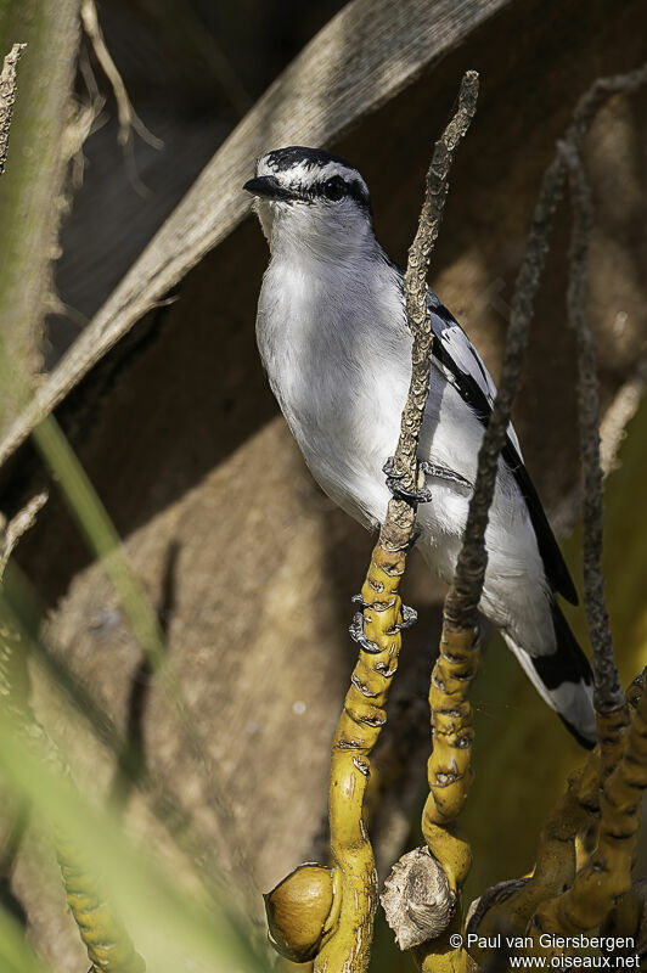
1. What gripper opening do I need for the pied triller bird? I need it in centimeters. Leave out the unit.
4.8
2. How long is the pied triller bird at its longest point? I need it in centimeters. Leave out the unit.
16.2
